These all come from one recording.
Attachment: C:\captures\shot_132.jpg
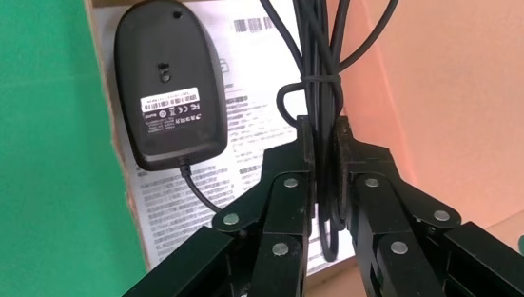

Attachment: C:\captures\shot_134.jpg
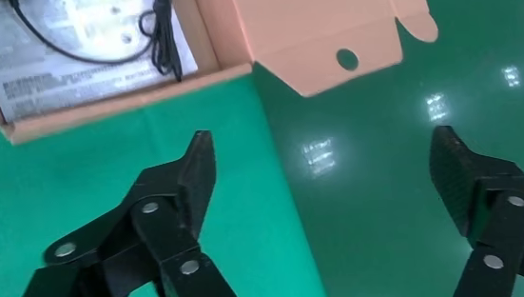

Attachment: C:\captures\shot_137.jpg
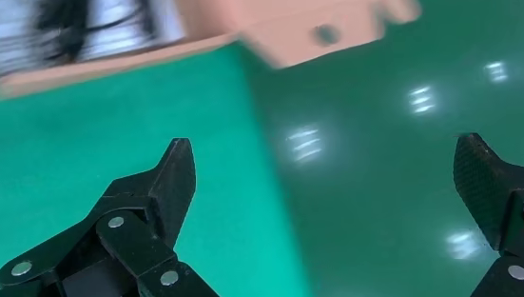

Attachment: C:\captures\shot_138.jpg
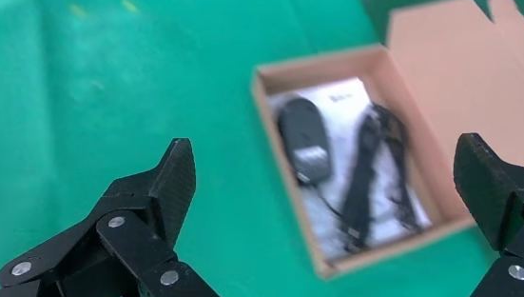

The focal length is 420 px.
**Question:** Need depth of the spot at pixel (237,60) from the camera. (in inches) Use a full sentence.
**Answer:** The depth of the spot at pixel (237,60) is 22 in.

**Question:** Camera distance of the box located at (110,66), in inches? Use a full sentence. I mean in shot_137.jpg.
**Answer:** The camera sees the box located at (110,66) at a depth of 13 in.

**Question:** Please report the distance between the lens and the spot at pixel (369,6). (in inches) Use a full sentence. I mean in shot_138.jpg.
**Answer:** The spot at pixel (369,6) sits 25 in from the camera.

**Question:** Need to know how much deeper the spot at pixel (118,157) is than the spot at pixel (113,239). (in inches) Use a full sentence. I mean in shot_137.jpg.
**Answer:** The additional distance from the camera to the spot at pixel (118,157), beyond the spot at pixel (113,239), is 11 in.

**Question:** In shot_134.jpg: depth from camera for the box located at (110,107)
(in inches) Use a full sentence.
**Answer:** Looking through the camera, the box located at (110,107) is about 12 in away.

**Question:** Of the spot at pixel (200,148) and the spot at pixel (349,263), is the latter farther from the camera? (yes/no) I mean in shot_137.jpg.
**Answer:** Yes.

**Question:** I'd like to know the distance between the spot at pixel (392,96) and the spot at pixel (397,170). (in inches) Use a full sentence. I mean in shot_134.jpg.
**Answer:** The estimated distance from the spot at pixel (397,170) to the spot at pixel (392,96) is 4 in.

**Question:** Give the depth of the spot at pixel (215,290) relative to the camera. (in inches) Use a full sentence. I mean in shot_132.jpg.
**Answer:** The z-distance from the camera to the spot at pixel (215,290) is 4 in.

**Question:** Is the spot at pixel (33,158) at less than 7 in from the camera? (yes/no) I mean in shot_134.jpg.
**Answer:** No.

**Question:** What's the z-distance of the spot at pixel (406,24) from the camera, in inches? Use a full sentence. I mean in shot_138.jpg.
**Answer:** The range from the camera to the spot at pixel (406,24) is 21 in.

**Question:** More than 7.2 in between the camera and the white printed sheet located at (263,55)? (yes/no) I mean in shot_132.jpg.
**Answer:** Yes.

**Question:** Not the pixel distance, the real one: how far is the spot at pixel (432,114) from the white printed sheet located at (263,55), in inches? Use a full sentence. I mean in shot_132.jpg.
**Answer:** The spot at pixel (432,114) and the white printed sheet located at (263,55) are 5 in apart.

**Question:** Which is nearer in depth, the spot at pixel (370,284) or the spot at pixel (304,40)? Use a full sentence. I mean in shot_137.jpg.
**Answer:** In the comparison between the spot at pixel (370,284) and the spot at pixel (304,40), the closer to the camera is the spot at pixel (304,40).

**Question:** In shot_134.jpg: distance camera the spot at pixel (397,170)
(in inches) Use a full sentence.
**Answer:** Relative to the camera, the spot at pixel (397,170) sits at a depth of 20 in.

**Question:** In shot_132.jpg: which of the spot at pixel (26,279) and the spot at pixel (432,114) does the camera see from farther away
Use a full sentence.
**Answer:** Between the spot at pixel (26,279) and the spot at pixel (432,114), the more distant from the lens is the spot at pixel (432,114).

